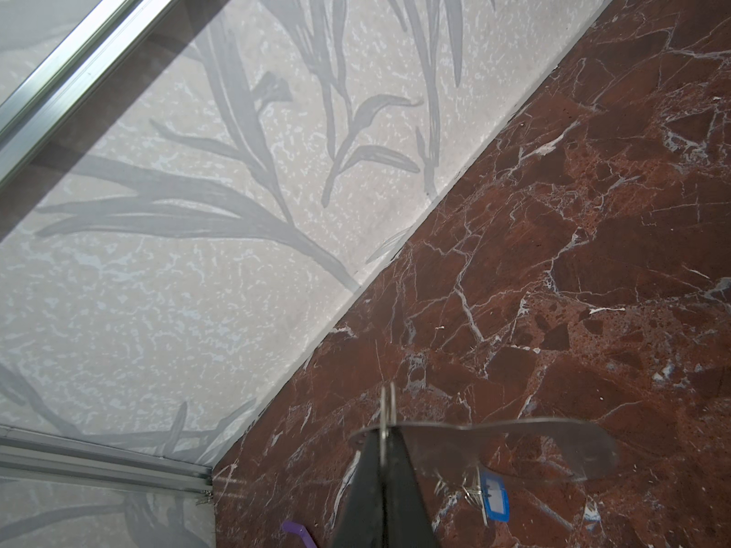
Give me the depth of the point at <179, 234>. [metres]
0.399 m

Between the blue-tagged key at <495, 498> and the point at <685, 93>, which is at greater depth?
the point at <685, 93>

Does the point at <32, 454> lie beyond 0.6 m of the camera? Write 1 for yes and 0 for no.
0

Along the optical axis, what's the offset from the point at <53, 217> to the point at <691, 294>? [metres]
-0.107 m

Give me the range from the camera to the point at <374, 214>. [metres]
0.505 m

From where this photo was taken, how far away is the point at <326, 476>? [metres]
0.367 m

